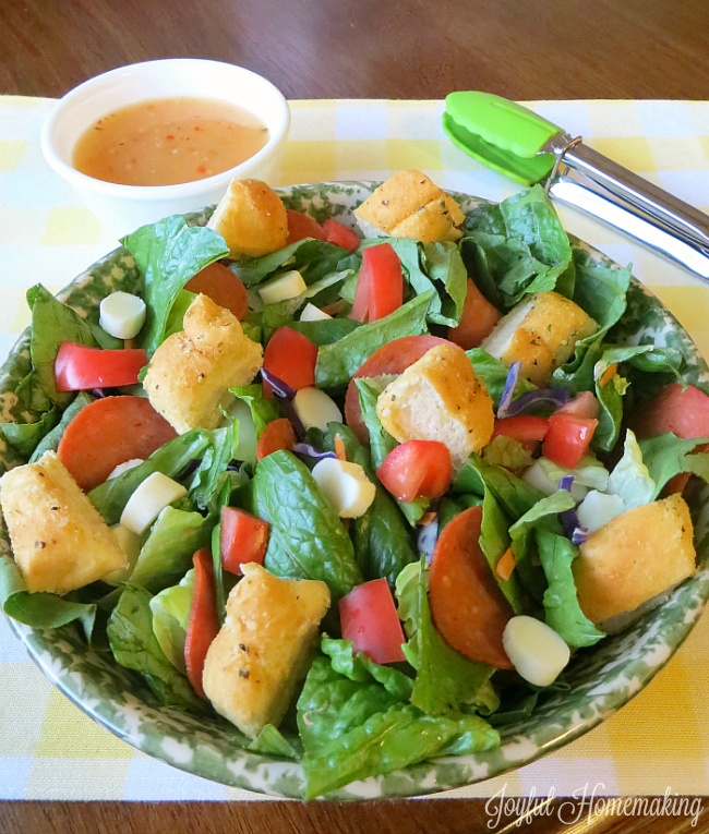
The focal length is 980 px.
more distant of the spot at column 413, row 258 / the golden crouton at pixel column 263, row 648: the spot at column 413, row 258
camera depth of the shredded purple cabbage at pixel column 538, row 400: 27.8 cm
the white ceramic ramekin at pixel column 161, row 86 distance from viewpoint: 41.3 cm
